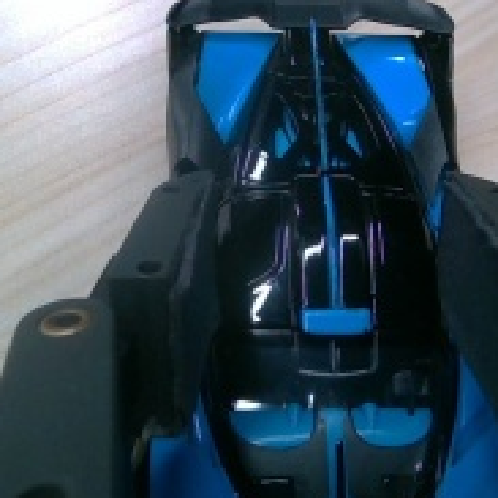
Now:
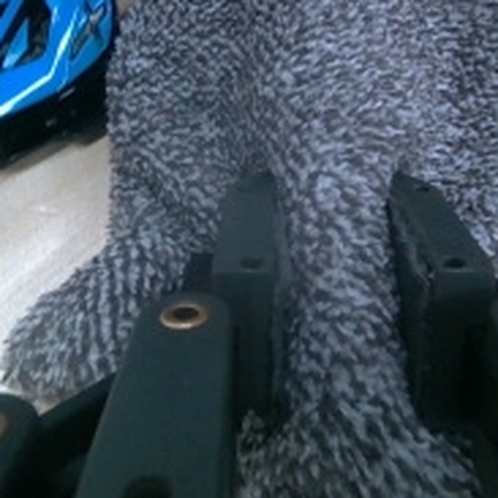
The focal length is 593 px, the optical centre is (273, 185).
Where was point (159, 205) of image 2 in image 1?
out of view
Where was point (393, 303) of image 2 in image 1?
moved
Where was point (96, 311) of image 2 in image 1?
out of view
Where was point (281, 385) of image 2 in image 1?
moved
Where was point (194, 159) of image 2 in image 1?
out of view
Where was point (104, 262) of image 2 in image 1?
out of view
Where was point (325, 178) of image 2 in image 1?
out of view
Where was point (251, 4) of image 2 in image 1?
out of view
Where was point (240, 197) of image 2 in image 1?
moved
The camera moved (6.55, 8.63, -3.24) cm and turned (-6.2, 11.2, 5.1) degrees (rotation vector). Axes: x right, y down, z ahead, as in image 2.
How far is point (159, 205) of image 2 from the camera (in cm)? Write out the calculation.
In image 1: out of view, so can't triangulate
Depth by eye ≈ 10.8 cm
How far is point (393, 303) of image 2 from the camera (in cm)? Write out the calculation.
In image 1: it moved, so can't triangulate
Depth by eye ≈ 8.2 cm
